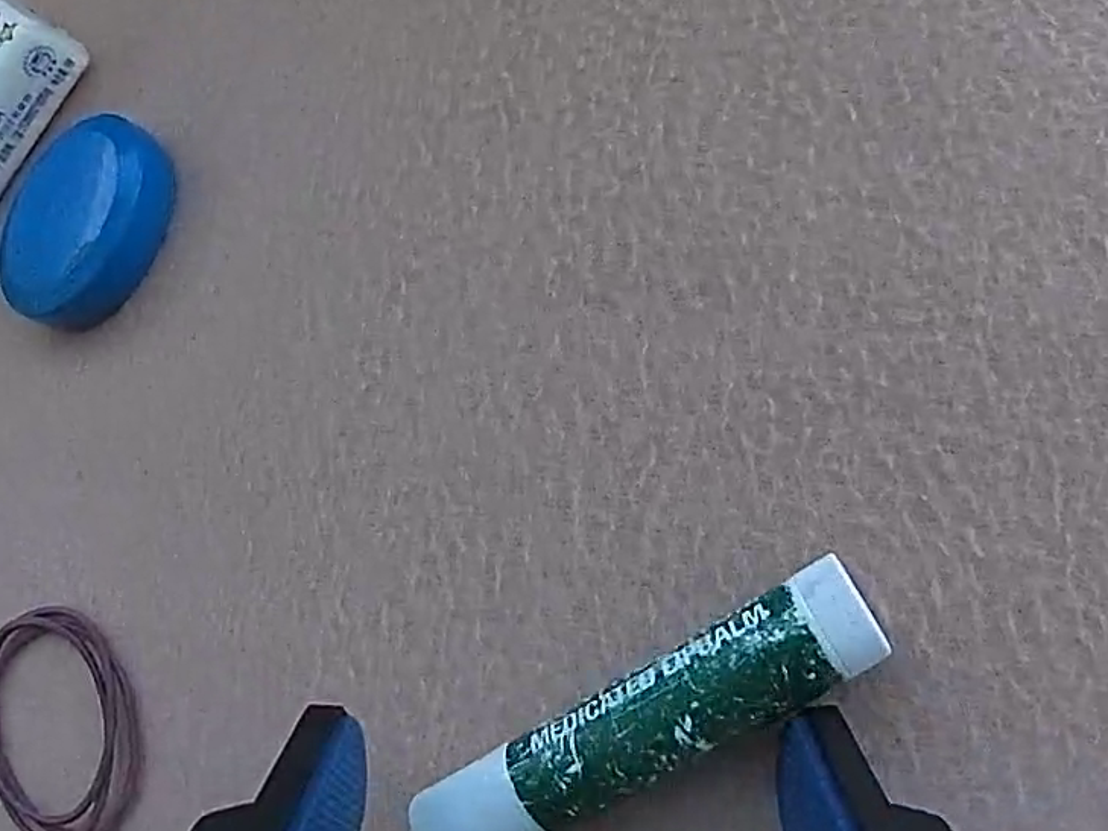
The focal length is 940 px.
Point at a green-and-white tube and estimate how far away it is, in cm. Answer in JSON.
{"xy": [810, 634], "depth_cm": 11.3}
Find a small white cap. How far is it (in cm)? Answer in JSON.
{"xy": [473, 825], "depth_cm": 12.5}
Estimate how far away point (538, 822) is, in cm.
12.3
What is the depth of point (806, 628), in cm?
11.3
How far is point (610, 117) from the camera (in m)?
0.151
